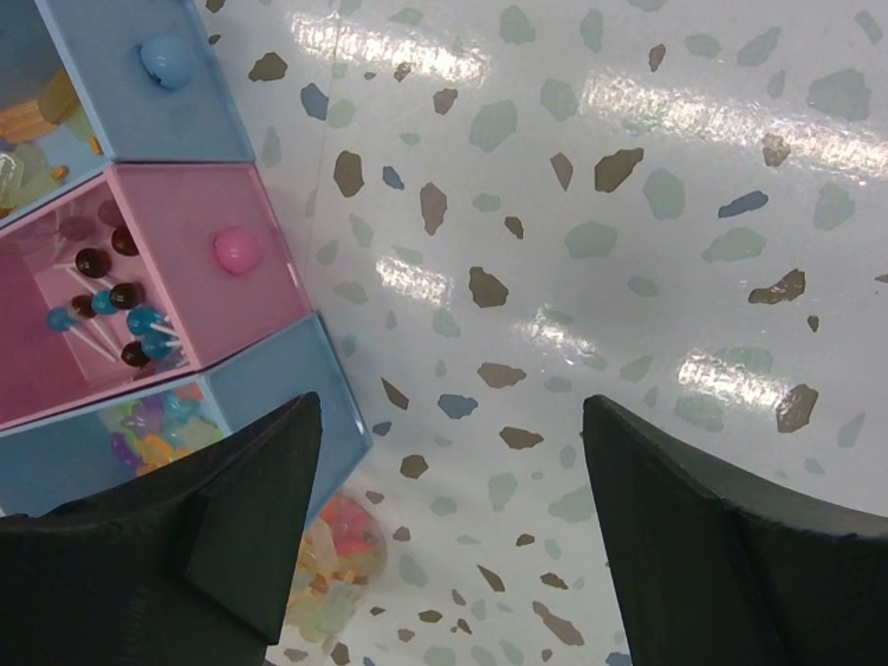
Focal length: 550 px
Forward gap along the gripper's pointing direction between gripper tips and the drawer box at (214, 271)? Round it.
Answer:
about 0.07 m
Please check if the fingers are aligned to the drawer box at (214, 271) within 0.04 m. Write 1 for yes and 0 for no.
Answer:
0
